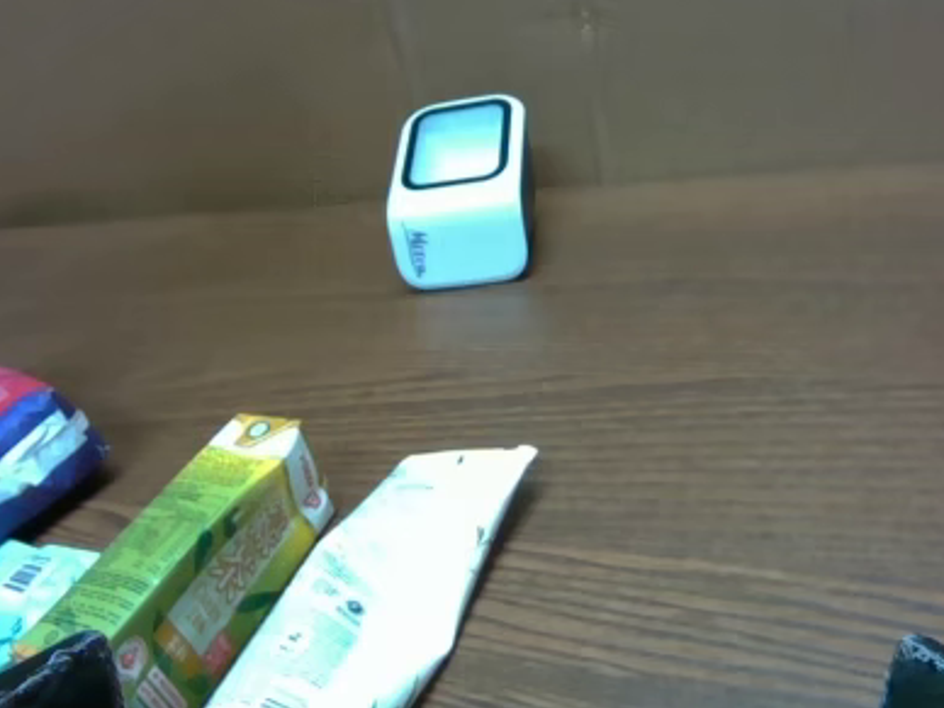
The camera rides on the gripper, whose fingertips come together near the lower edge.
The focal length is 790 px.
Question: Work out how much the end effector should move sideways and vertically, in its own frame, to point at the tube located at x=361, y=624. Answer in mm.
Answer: left by 50; down by 124

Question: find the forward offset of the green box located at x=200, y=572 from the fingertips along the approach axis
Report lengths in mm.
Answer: 168

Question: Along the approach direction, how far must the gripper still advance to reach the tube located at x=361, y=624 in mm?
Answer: 151

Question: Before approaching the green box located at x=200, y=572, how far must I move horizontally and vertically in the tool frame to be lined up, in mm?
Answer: left by 113; down by 115

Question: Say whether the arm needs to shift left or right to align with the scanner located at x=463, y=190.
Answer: left

